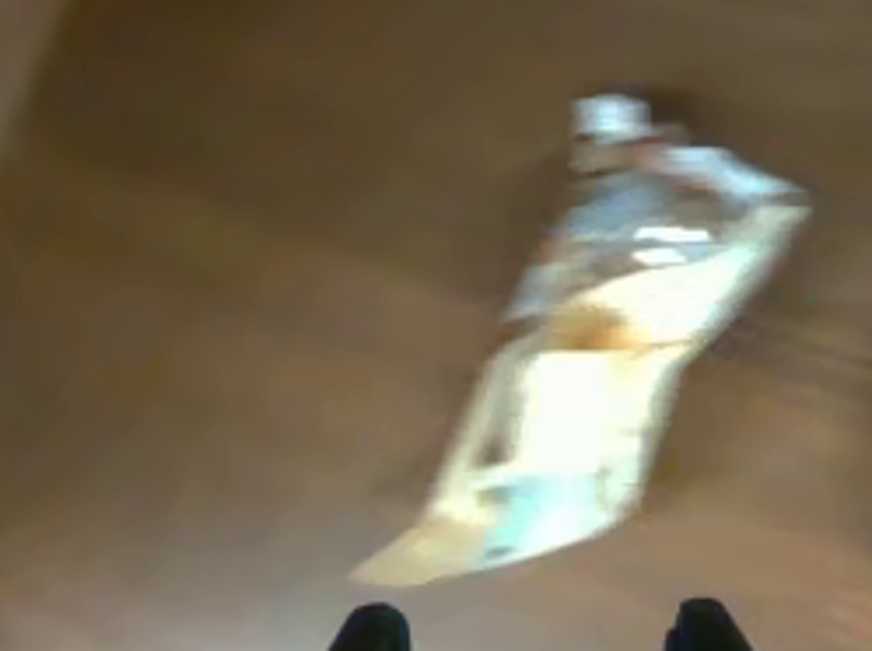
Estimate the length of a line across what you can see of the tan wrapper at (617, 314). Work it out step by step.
Real size ~ 16.7 cm
Edge pixels: (499, 564), (697, 147)
Size in pixels = sqrt((697 - 499)**2 + (564 - 147)**2) = 462 px
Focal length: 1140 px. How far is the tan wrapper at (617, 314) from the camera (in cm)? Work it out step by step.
Depth = focal length * real size / size in pixels = 1140 * 16.7 / 462 = 41.2 cm
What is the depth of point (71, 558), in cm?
52.8
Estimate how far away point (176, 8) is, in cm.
60.2
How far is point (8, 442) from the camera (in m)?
0.558
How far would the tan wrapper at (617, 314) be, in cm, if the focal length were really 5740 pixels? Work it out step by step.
Depth = focal length * real size / size in pixels = 5740 * 16.7 / 462 = 207.5 cm
